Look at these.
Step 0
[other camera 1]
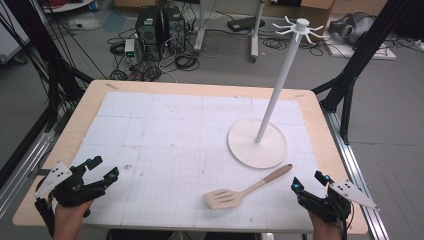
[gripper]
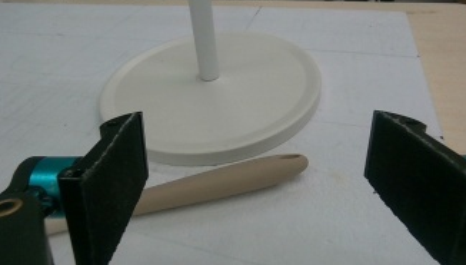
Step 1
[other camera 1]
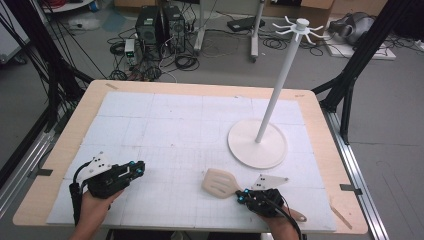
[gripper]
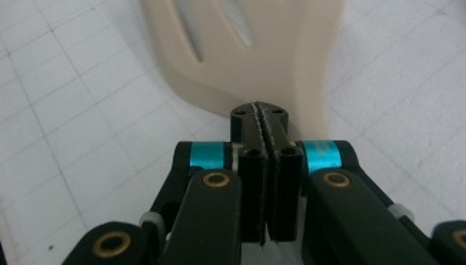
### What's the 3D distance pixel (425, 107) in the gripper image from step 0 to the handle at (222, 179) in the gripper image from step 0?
Approximately 7.1 in

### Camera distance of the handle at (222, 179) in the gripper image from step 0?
Approximately 7.7 in

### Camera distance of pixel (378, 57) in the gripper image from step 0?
Approximately 12.6 in

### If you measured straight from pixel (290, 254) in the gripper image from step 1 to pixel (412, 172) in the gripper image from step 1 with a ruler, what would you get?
Approximately 2.0 in

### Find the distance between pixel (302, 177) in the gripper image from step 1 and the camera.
Approximately 3.0 in

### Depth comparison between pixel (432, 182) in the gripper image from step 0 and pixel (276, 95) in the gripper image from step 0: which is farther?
Pixel (276, 95) in the gripper image from step 0

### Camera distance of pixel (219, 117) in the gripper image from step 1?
Approximately 4.7 in

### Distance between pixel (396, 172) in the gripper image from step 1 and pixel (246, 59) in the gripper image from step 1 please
Approximately 2.5 in

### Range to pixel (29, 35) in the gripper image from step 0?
Approximately 18.0 in

